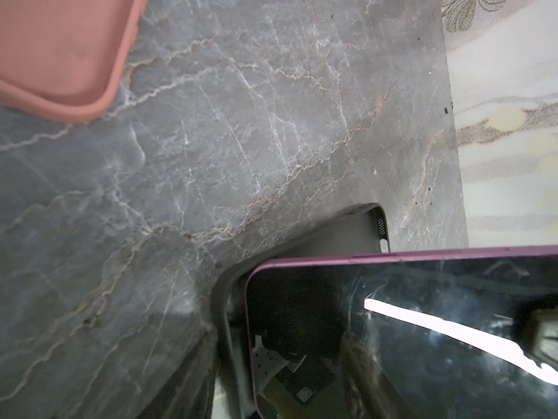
The photo places the point at column 363, row 154 at a depth of 19 centimeters.
Between the point at column 100, row 65 and the point at column 303, row 215, the object deeper in the scene is the point at column 303, row 215.
The camera sees the point at column 100, row 49 at a depth of 7 centimeters.
